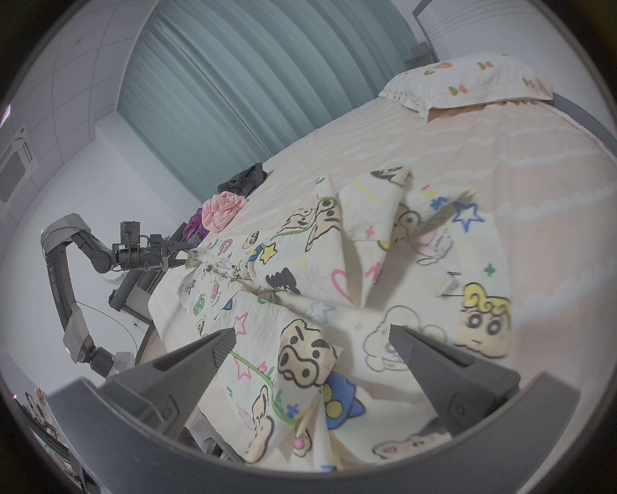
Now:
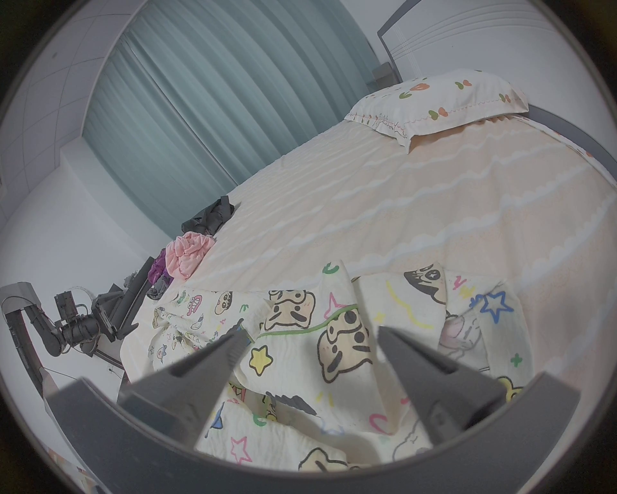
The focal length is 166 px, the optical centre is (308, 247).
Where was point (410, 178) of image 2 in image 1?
[421, 143]
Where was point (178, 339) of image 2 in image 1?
[208, 270]
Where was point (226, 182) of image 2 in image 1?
[261, 154]
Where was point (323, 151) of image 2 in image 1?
[353, 124]
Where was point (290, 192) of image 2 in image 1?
[319, 157]
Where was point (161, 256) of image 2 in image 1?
[197, 214]
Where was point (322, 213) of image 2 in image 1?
[342, 170]
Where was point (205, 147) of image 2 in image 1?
[241, 119]
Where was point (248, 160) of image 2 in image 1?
[282, 133]
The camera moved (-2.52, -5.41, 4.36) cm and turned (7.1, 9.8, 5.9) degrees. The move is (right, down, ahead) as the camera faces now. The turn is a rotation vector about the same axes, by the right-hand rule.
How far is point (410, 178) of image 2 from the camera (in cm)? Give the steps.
Same point in image 1: (421, 143)
Lens distortion: too large to triangulate
Depth ≈ 21.4 cm
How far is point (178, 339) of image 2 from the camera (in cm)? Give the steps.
Same point in image 1: (208, 270)
Lens distortion: too large to triangulate
Depth ≈ 22.7 cm
